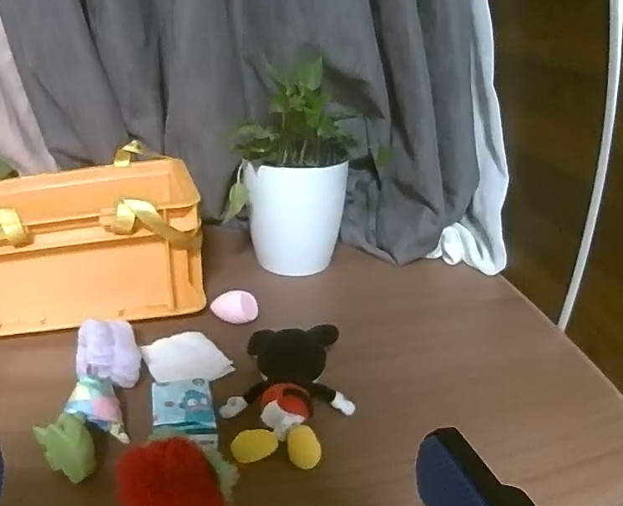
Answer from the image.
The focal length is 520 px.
distance camera to the surface at <6, 323> (cm) = 51.2
the surface at <201, 331> distance from viewpoint (cm) = 55.6
the surface at <159, 412> vs the surface at <321, 117> nearer camera = surface at <159, 412>
the surface at <12, 281> z distance from camera (cm) = 49.6
the surface at <12, 162> to the surface at <201, 331> straight line (cm) = 41.0
estimated depth of the surface at <12, 162> (cm) = 66.7
